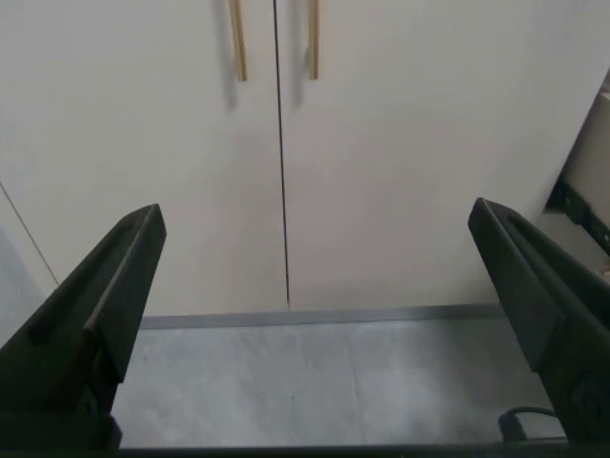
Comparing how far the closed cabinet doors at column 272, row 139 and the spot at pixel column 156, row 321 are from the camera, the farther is the spot at pixel column 156, row 321.
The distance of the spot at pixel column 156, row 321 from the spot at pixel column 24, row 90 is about 507 millimeters.
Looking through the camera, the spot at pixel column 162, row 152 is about 527 millimeters away.
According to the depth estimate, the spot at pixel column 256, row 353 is 808 millimeters from the camera.
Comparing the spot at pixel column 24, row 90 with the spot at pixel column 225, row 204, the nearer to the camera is the spot at pixel column 24, row 90.
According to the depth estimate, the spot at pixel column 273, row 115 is 510 millimeters from the camera.
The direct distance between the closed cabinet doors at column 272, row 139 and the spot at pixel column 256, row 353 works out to 458 millimeters.
